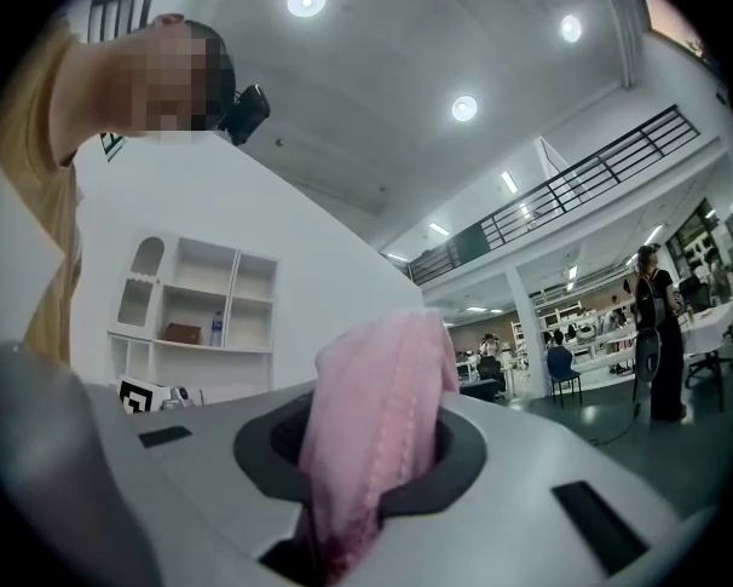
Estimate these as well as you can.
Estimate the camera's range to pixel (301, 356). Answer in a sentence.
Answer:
From where the picture was taken, pixel (301, 356) is about 134 cm away.
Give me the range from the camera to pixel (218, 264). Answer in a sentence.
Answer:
The distance from the camera to pixel (218, 264) comes out to 117 cm.
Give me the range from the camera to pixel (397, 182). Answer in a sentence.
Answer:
The camera sees pixel (397, 182) at a depth of 502 cm.
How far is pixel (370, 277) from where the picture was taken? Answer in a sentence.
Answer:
Pixel (370, 277) has a depth from the camera of 203 cm.
